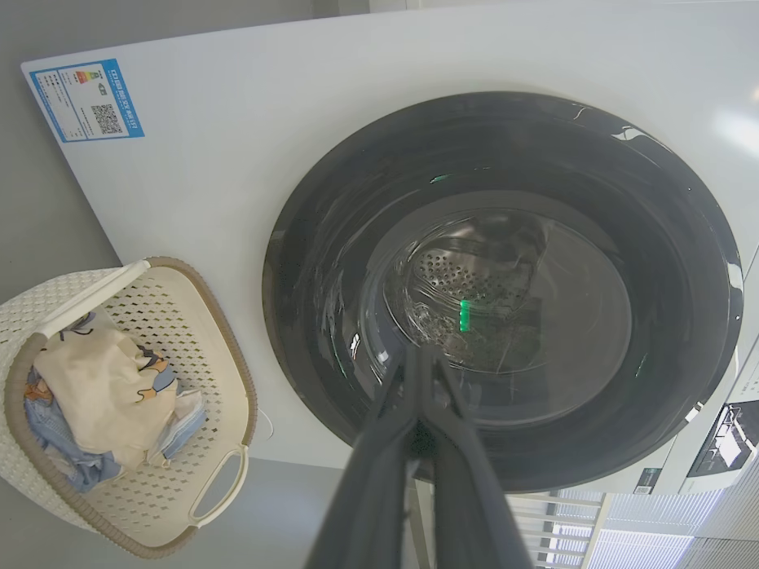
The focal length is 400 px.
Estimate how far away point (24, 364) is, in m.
0.27
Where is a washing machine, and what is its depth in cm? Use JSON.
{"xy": [576, 190], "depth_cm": 32.9}
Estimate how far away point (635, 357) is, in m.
0.41
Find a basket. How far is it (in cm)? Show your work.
Location: (138, 508)
Endpoints: (30, 289), (206, 524)
Apparent span = √((206 − 30)² + (524 − 289)²) = 294 px
Real span ≈ 29.5 cm
Depth = focal length × real span ÷ apparent span = 400 × 29.5 ÷ 294 = 40.1 cm
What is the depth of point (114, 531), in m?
0.34
